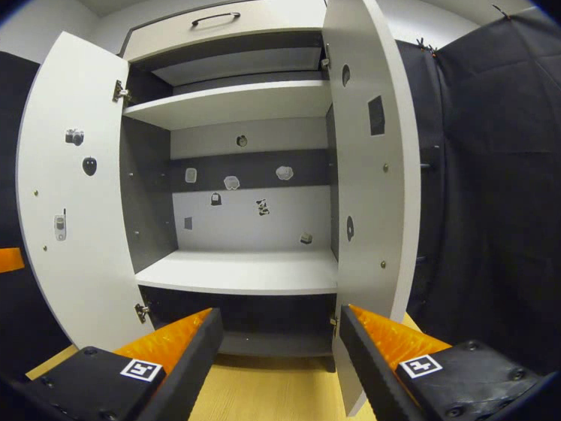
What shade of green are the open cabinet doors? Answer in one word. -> White
What's the camera depth reading for the back panel at (x=247, y=216) (cm)? Digits only. -> 73.3
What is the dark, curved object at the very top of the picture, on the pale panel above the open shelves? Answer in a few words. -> A drawer or cabinet handle
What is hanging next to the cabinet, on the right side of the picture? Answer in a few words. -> Black sheet or curtain
